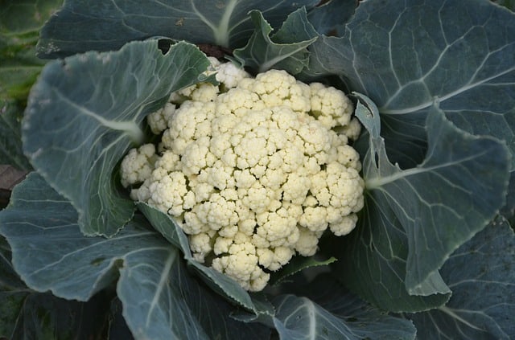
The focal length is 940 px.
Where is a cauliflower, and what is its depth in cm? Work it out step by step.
Position in the image: (251, 170)
Opposite edges: (121, 170), (360, 170)
Size in the image = 360 − 121 = 239 px
Actual size ≈ 17.0 cm
Distance = focal length × actual size / size in the image = 940 × 17.0 / 239 = 66.9 cm
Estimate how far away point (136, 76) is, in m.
0.594
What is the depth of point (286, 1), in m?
0.691
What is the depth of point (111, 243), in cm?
64.7
